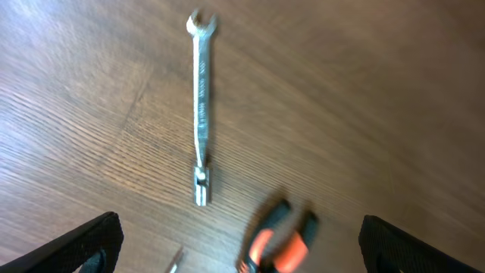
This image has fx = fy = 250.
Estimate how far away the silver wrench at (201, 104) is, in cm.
20.2
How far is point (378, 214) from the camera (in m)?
0.249
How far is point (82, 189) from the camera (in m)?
0.202
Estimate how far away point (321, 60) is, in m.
0.204
